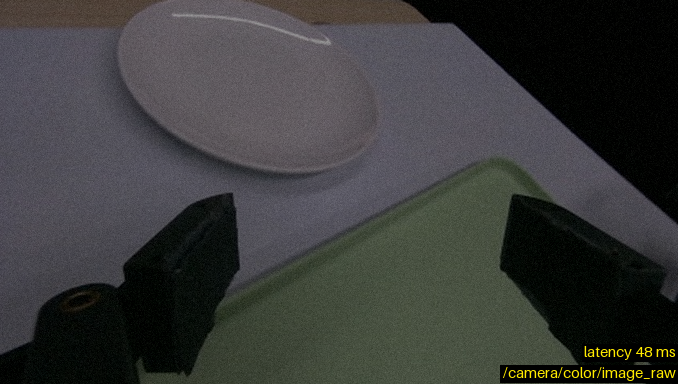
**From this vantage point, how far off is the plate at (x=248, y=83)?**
About 29.1 centimeters

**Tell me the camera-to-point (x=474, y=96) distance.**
About 44.6 centimeters

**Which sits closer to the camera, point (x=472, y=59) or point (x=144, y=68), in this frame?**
Point (x=144, y=68)

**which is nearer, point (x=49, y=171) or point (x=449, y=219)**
Point (x=49, y=171)

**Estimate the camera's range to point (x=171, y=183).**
About 21.4 centimeters

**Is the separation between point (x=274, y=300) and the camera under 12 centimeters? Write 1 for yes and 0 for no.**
0

